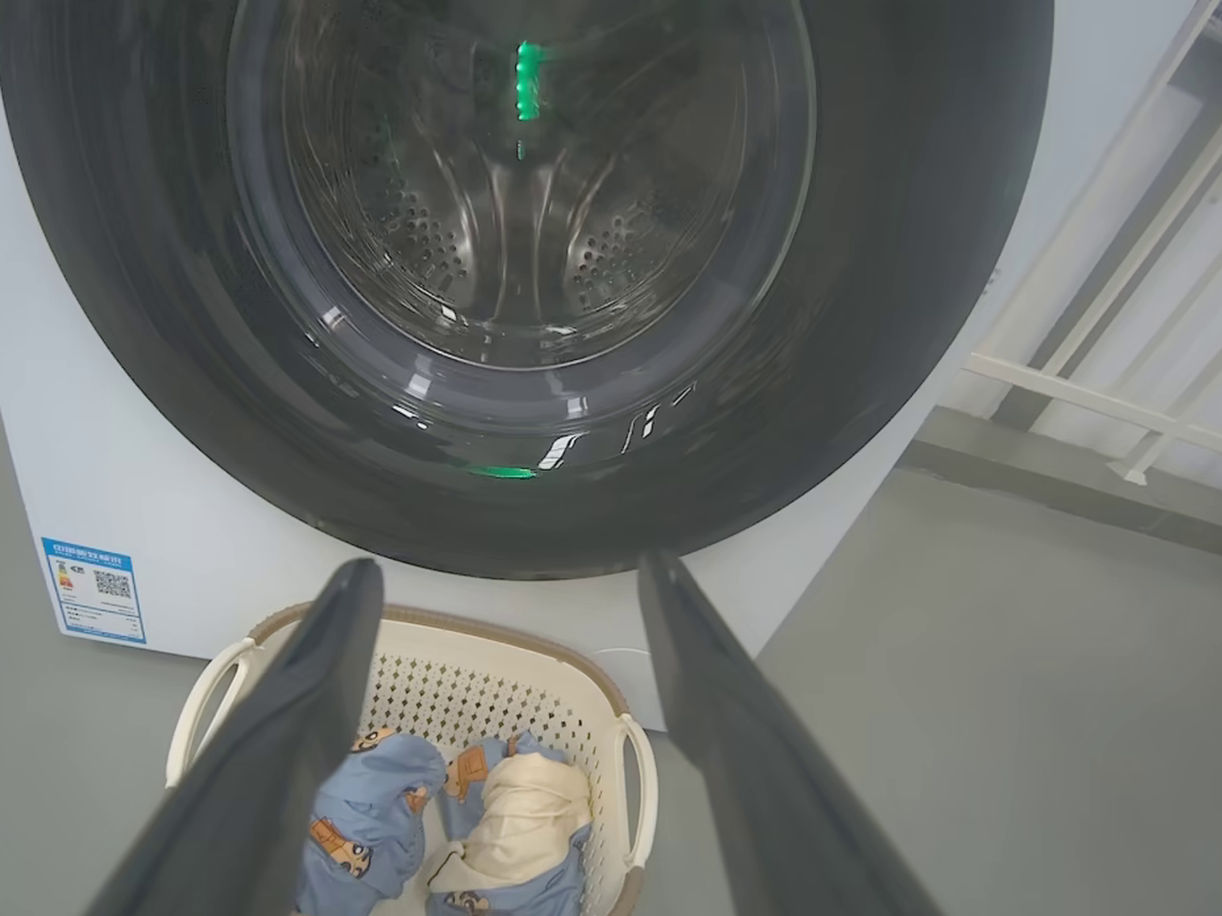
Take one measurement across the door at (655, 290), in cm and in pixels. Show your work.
Physical size ≈ 45.3 cm
Edges: (71, 290), (982, 290)
Size in pixels = 982 − 71 = 911 px
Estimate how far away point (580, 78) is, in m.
0.332
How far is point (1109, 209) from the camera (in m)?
1.140
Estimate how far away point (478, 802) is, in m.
0.502
